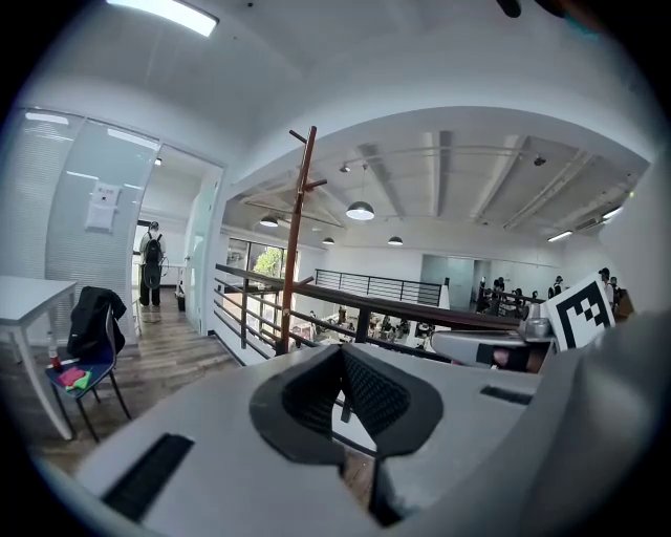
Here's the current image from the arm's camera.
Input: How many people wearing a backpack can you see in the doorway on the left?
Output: There is one person with a backpack in the doorway.
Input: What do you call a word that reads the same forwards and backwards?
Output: A word that reads the same in both directions is called a palindrome.
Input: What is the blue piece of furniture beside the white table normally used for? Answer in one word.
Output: Sitting
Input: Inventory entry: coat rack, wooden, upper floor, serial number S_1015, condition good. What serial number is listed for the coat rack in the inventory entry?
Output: S_1015
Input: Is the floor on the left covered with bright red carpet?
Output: No, it's wood-look flooring.
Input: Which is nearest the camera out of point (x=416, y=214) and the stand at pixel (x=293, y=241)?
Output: the stand at pixel (x=293, y=241)
